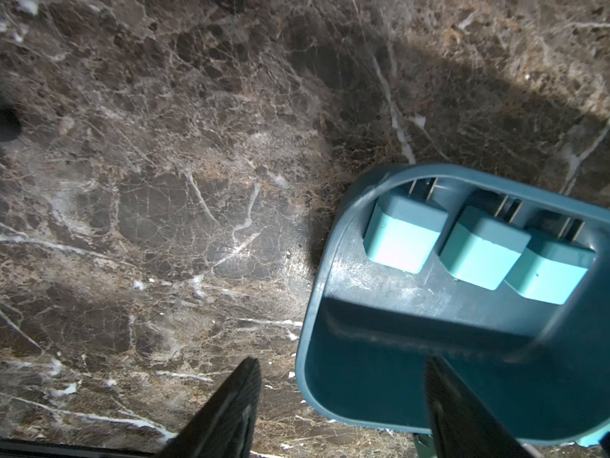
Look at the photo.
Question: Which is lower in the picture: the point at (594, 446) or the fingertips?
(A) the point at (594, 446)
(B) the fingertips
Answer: A

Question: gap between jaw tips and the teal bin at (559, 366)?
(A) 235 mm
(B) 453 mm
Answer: A

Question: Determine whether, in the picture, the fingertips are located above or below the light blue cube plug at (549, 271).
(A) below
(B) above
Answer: A

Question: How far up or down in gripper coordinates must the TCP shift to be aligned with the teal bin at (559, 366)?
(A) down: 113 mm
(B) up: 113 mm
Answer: A

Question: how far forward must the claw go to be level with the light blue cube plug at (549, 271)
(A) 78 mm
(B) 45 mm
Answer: A

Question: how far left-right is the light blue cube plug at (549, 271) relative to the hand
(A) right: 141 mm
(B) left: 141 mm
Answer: A

